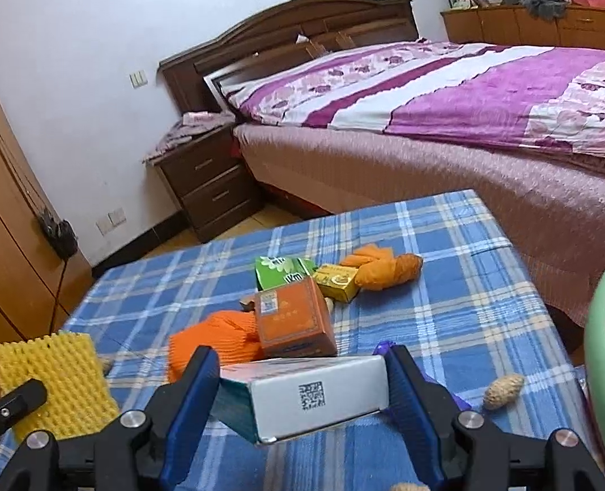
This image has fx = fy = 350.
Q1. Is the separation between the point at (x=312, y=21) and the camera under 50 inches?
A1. nope

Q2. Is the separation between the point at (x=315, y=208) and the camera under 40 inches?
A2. nope

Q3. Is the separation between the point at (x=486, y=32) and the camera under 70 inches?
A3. nope

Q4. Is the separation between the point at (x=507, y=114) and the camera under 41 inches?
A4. yep

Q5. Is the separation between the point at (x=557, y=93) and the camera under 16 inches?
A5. nope

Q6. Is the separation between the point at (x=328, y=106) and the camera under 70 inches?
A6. yep

